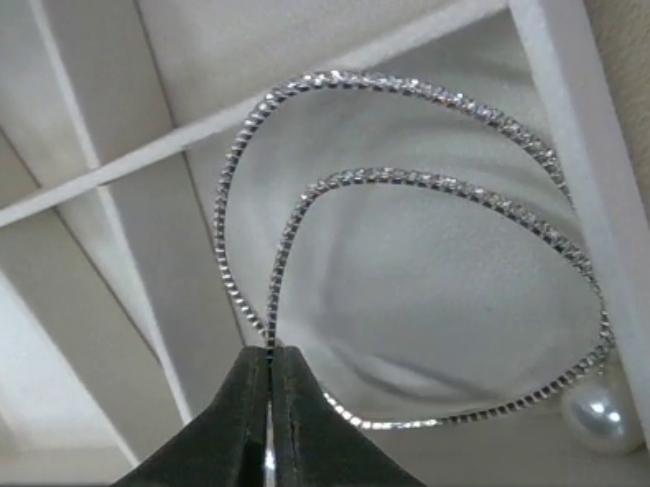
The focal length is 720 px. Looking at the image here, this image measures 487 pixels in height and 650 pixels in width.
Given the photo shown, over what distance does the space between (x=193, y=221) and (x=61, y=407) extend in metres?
0.10

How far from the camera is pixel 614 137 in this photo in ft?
0.36

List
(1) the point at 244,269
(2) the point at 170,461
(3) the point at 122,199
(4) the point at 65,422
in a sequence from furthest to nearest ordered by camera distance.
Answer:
1. (4) the point at 65,422
2. (1) the point at 244,269
3. (3) the point at 122,199
4. (2) the point at 170,461

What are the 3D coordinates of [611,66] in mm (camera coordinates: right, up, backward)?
(46, 28, -120)

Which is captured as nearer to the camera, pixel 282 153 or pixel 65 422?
pixel 282 153

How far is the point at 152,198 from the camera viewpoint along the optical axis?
5.76 inches

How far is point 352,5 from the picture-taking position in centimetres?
12.6

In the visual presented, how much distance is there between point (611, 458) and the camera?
0.416ft

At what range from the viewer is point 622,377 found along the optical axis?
124 mm

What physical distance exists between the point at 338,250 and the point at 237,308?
33 mm

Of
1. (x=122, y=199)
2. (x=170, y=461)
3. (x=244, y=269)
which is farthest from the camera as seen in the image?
(x=244, y=269)

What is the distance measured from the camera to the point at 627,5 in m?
0.12

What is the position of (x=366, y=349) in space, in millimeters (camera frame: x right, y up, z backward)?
(9, -23, -156)

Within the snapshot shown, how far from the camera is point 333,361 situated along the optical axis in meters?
0.16

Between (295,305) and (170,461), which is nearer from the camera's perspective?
(170,461)

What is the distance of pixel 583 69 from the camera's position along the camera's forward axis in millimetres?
103

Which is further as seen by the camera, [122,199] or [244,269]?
[244,269]

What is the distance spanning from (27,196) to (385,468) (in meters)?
0.12

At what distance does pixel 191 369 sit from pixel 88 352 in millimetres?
34

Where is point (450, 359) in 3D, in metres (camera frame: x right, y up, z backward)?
(0.025, -0.024, -0.147)

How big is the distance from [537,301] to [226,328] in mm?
71

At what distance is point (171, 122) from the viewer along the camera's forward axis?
0.15 metres

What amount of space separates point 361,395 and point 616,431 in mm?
56
